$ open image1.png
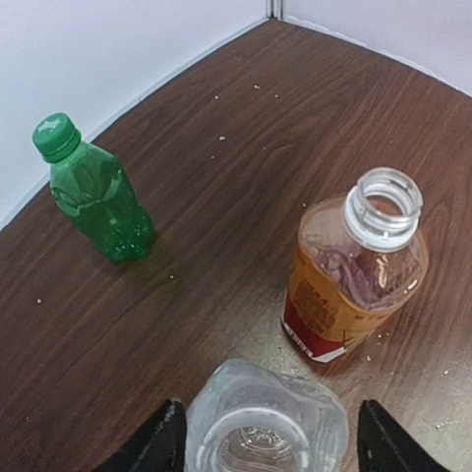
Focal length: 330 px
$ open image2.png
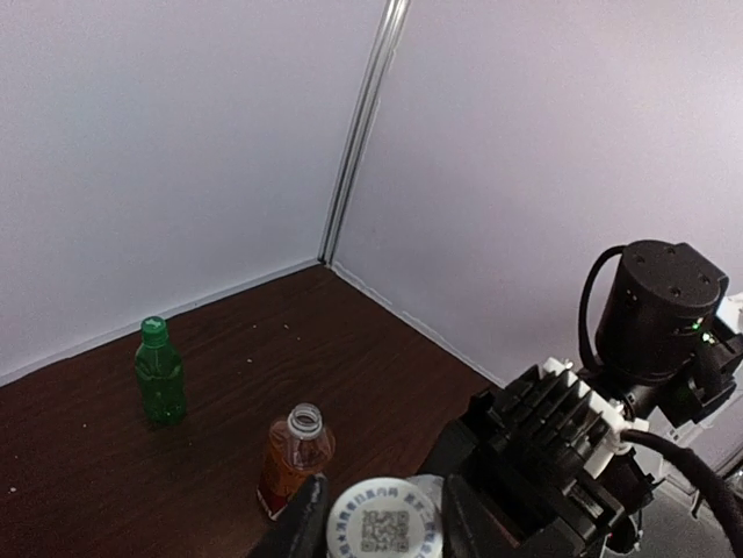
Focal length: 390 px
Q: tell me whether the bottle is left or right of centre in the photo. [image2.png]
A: left
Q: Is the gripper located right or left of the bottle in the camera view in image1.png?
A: left
